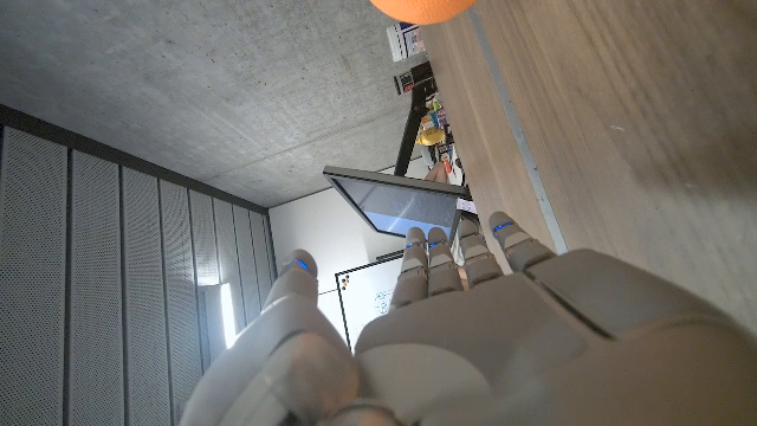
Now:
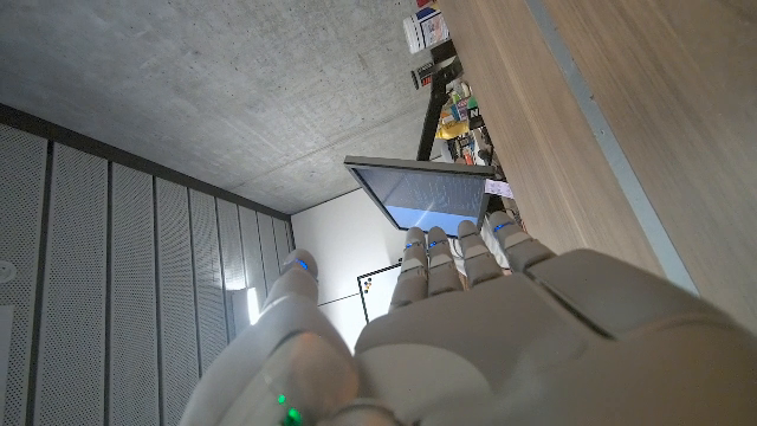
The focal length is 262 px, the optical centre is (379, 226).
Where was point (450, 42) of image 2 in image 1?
[427, 64]
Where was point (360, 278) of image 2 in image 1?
[338, 275]
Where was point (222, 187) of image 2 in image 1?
[196, 178]
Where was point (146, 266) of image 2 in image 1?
[110, 261]
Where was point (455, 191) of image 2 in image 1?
[430, 204]
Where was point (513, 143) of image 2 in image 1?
[479, 177]
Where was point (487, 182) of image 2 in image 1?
[459, 201]
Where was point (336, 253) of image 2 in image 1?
[314, 249]
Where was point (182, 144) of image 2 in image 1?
[152, 134]
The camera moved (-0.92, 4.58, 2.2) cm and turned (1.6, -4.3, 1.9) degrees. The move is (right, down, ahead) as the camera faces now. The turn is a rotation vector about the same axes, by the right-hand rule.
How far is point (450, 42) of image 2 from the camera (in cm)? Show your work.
Same point in image 1: (427, 64)
Lens distortion: small, but non-square pixels can throw off triangulation
Estimated depth: about 61.5 cm
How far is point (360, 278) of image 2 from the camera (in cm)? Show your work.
Same point in image 1: (338, 275)
Lens distortion: small
Without the rotation = (338, 275) rotated by (-1.6, 4.3, -1.9) degrees = (360, 283)
Shift in y = 283 - 278 = 5 px, too small to triangulate
Estimated depth: about 205.8 cm
